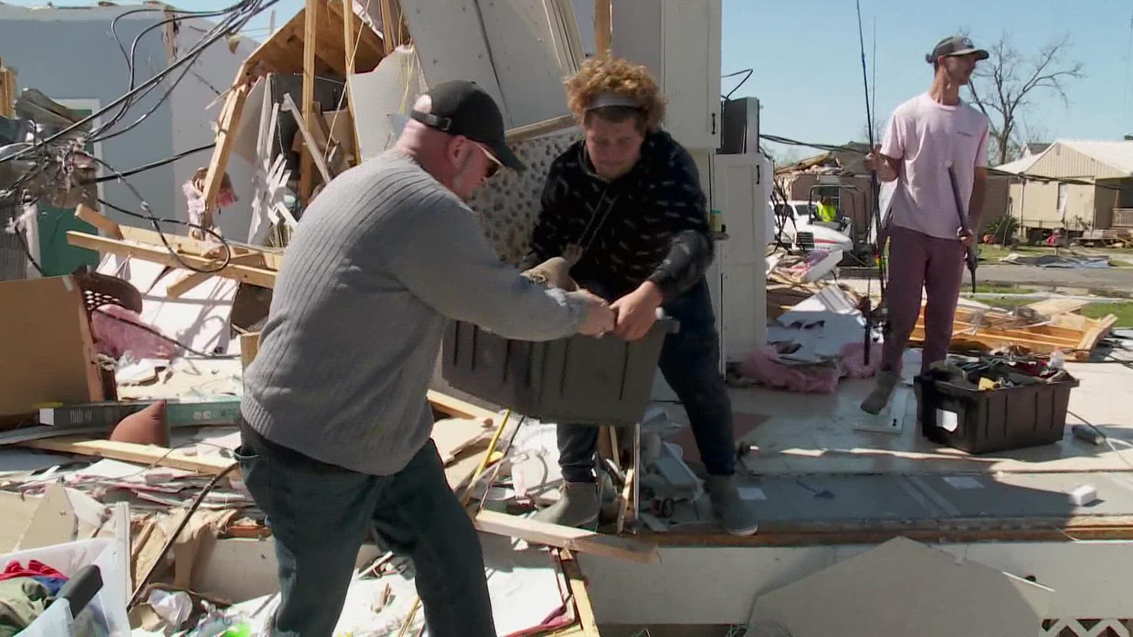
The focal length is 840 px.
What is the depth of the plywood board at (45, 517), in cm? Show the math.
Edge pixels: (60, 483), (27, 548)
Physical span ≈ 25.2 cm
Apparent span = √((60 − 27)² + (548 − 483)²) = 73 px
Distance from the camera = focal length × physical span ÷ apparent span = 840 × 25.2 ÷ 73 = 290.0 cm
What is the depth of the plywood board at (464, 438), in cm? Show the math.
Edge pixels: (431, 433), (491, 433)
Physical span ≈ 25.6 cm
Apparent span = 491 − 431 = 60 px
Distance from the camera = focal length × physical span ÷ apparent span = 840 × 25.6 ÷ 60 = 358.4 cm
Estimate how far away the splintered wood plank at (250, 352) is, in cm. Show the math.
Edge pixels: (244, 333), (245, 369)
Physical span ≈ 17.2 cm
Apparent span = √((245 − 244)² + (369 − 333)²) = 36 px
Distance from the camera = focal length × physical span ÷ apparent span = 840 × 17.2 ÷ 36 = 401.3 cm
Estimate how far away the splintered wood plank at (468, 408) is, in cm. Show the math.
Edge pixels: (427, 398), (498, 421)
Physical span ≈ 34.4 cm
Apparent span = √((498 − 427)² + (421 − 398)²) = 75 px
Distance from the camera = focal length × physical span ÷ apparent span = 840 × 34.4 ÷ 75 = 385.3 cm
